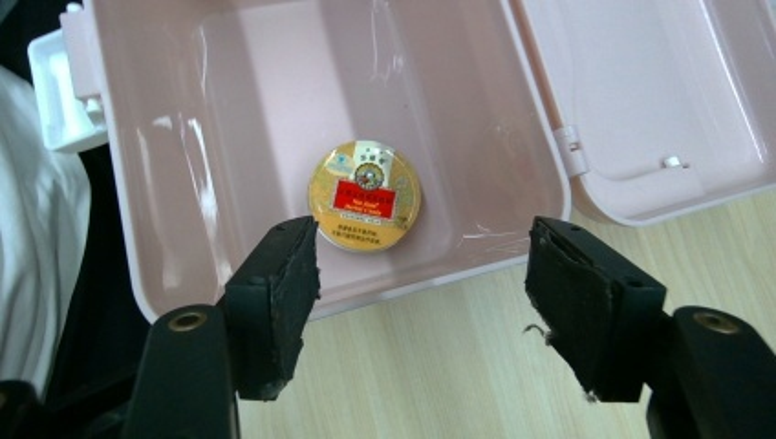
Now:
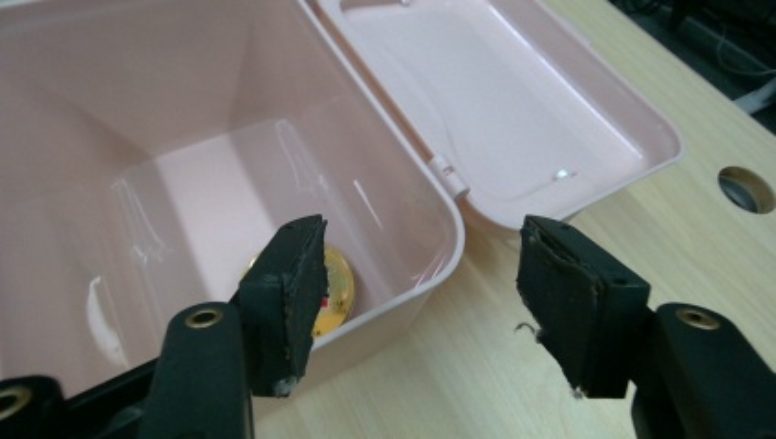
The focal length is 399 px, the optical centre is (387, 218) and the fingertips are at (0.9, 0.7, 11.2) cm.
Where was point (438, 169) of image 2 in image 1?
[565, 141]
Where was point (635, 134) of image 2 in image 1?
[765, 126]
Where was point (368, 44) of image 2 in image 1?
out of view
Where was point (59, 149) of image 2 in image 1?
out of view
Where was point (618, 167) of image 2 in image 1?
[735, 167]
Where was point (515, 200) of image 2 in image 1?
[617, 180]
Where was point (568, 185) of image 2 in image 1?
[676, 177]
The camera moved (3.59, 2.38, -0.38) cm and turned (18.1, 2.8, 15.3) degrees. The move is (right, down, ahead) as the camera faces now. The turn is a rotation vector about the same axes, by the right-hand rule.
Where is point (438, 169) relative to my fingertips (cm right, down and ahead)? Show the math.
Match in image 1: (565, 141)
Lens distortion: small
Without the rotation = (565, 141) rotated by (-18.1, -2.8, -15.3) degrees = (529, 227)
Shift in x = 529 − 438 = 91 px
Pixels from centre = 529 − 387 = 142 px
Depth = (focal length × move right − pixels from centre × move ahead) / shift = (399 × 3.59 − 142 × (-0.38)) / 91 = (1432.41 − (-53.96)) / 91 = 1486.37 / 91 = 16.3 cm
Right of the camera = (x − centre x) × depth / focal length = (438 − 387) × 16.3 / 399 = 2.1 cm
Down from the camera = (y − centre y) × depth / focal length = (169 − 218) × 16.3 / 399 = -2.0 cm
From the fingertips = (right, down, depth) − fingertips = (2.1, -2.0, 16.3) − (0.9, 0.7, 11.2) = (1.2, -2.7, 5.1) cm
If I closed now, would that point be between the fingertips? no
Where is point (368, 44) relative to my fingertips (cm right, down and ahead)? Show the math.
Match in image 1: out of view, so can't triangulate
Depth by eye ≈ 23.5 cm
Right of the camera = (x − centre x) × depth / focal length = (368 − 387) × 23.5 / 399 = -1.1 cm
Down from the camera = (y − centre y) × depth / focal length = (44 − 218) × 23.5 / 399 = -10.2 cm
From the fingertips = (right, down, depth) − fingertips = (-1.1, -10.2, 23.5) − (0.9, 0.7, 11.2) = (-2.0, -10.9, 12.3) cm
If I closed now, would that point be between the fingertips? no
